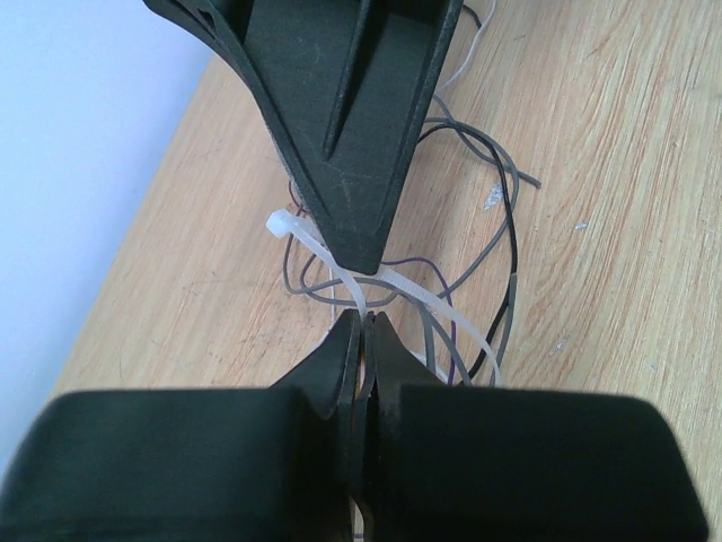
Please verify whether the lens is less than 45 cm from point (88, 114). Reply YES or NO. NO
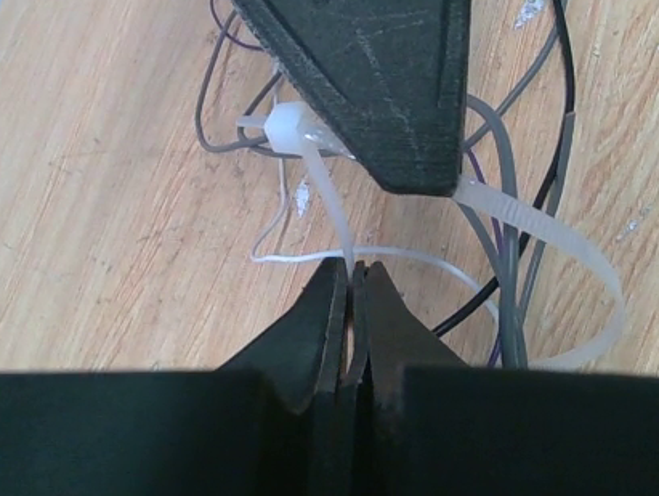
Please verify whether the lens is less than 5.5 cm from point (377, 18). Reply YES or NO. NO
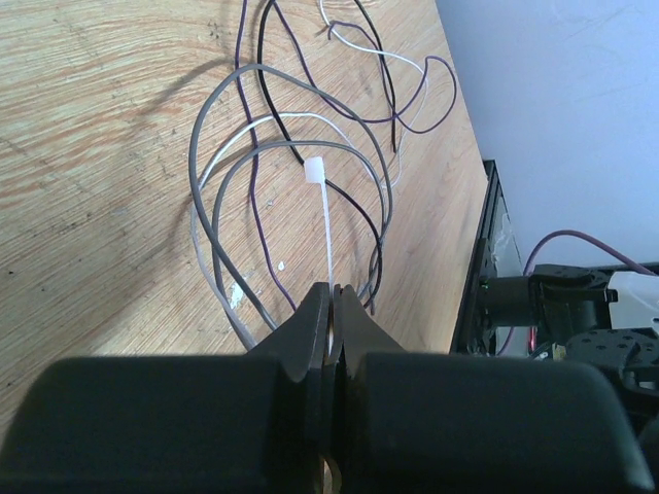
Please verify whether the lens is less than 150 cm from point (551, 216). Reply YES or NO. YES
